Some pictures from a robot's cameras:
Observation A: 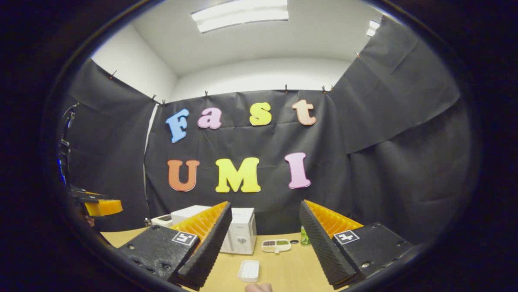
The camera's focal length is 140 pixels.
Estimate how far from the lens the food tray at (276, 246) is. 568 mm
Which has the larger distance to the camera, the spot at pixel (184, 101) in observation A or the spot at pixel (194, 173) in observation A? The spot at pixel (184, 101) in observation A
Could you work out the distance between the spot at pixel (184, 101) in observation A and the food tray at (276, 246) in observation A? 1593 mm
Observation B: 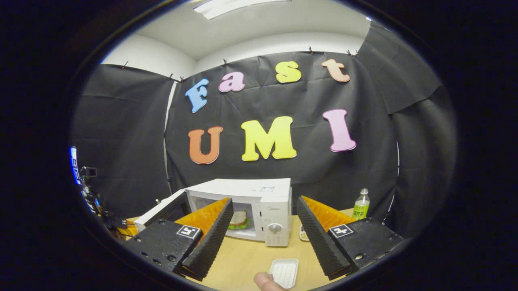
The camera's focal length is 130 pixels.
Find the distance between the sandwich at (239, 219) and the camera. 479 mm
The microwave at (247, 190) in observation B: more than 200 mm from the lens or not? Yep
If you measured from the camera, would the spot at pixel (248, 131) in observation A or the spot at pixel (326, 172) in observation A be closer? The spot at pixel (326, 172) in observation A
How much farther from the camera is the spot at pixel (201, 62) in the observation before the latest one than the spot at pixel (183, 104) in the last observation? 874 mm
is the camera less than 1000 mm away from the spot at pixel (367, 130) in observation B Yep
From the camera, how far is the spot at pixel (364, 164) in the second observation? 592 mm
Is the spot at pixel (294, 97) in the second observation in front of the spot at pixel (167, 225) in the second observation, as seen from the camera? Nope
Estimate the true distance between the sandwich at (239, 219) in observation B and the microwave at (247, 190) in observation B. 179 mm
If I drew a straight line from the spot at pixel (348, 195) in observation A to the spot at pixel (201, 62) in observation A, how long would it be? 2904 mm
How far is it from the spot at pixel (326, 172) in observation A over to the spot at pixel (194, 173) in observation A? 1058 mm
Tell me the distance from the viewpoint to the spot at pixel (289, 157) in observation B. 766 mm
